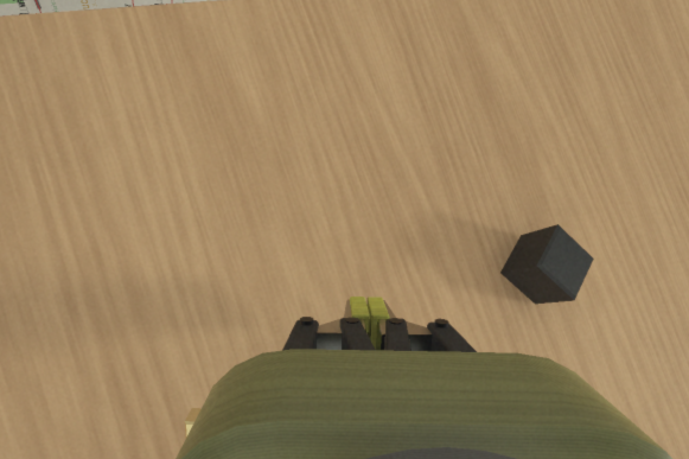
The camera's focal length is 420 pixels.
What do the fingertips have to move, sideways, up/down and forward/back, to reach the block? right 9.1 centimeters, up 1.3 centimeters, forward 3.6 centimeters
The surface at (619, 331) — how much sideways and how much up or down to line up? right 15.6 centimeters, down 3.5 centimeters
remaining gripper advance to the surface at (282, 123)? 4.7 centimeters
